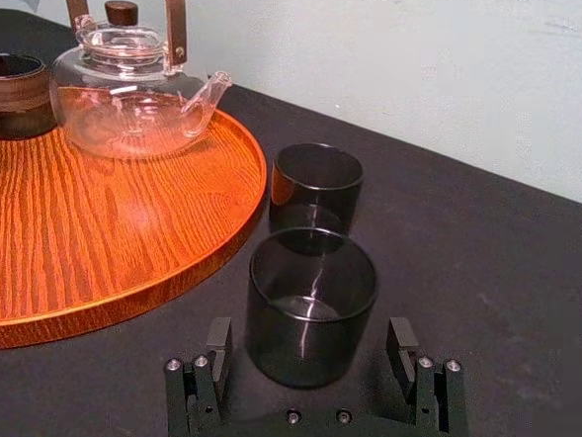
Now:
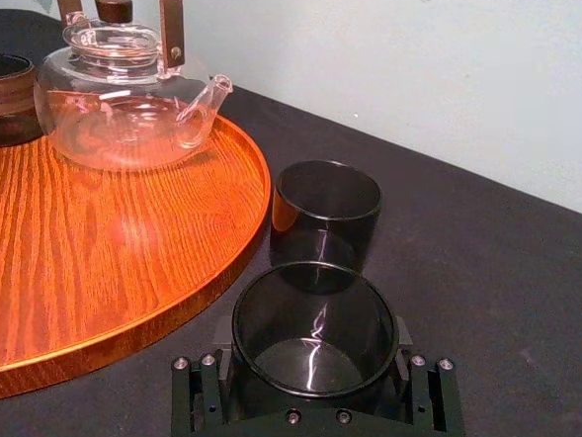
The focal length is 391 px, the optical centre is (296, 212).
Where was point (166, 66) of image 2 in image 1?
[171, 64]
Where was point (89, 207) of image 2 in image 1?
[107, 189]
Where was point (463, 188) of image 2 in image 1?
[434, 167]
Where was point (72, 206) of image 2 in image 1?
[92, 189]
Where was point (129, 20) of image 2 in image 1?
[135, 23]
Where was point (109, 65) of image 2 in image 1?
[118, 64]
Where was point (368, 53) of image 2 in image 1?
[346, 49]
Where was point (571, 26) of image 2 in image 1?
[519, 25]
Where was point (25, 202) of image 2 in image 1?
[49, 186]
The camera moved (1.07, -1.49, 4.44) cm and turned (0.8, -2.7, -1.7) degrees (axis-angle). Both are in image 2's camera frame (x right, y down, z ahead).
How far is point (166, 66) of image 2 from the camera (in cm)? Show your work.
In image 1: (171, 64)
Lens distortion: small
Without the rotation = (171, 64) rotated by (-0.8, 2.7, 1.7) degrees = (196, 69)
Shift in x = 196 - 166 = 30 px
Pixels from centre = 196 - 296 = -100 px
Depth = (focal length * move right - pixels from centre * move ahead) / shift = (391 * 1.07 - (-100) * 4.44) / 30 = (418.37 - (-444)) / 30 = 862.37 / 30 = 28.7 cm
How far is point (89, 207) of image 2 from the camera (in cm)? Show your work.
In image 1: (107, 189)
Lens distortion: small
Without the rotation = (107, 189) rotated by (-0.8, 2.7, 1.7) degrees = (130, 190)
Shift in x = 130 - 89 = 41 px
Pixels from centre = 130 - 296 = -166 px
Depth = (focal length * move right - pixels from centre * move ahead) / shift = (391 * 1.07 - (-166) * 4.44) / 41 = (418.37 - (-737.04)) / 41 = 1155.41 / 41 = 28.2 cm
